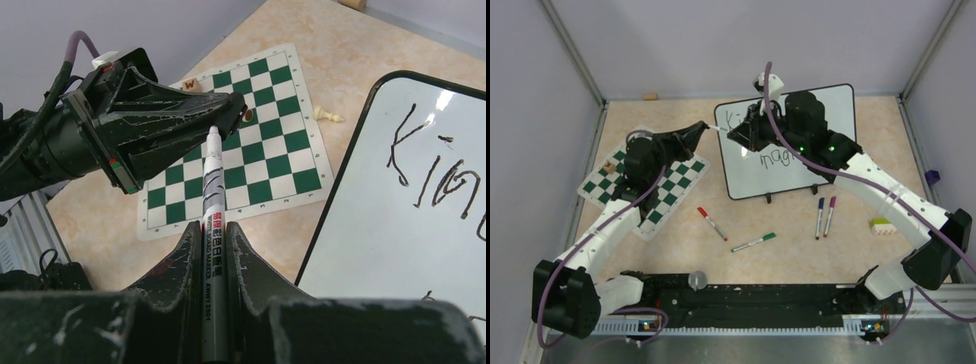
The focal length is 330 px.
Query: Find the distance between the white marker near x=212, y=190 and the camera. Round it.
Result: 15 cm
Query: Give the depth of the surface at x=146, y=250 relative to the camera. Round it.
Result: 54 cm
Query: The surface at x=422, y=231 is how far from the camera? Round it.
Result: 29 cm
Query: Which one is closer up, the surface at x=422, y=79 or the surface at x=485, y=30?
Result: the surface at x=422, y=79
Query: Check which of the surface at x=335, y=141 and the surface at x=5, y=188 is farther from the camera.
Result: the surface at x=335, y=141
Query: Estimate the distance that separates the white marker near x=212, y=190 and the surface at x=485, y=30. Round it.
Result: 56 cm
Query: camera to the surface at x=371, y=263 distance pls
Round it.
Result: 33 cm
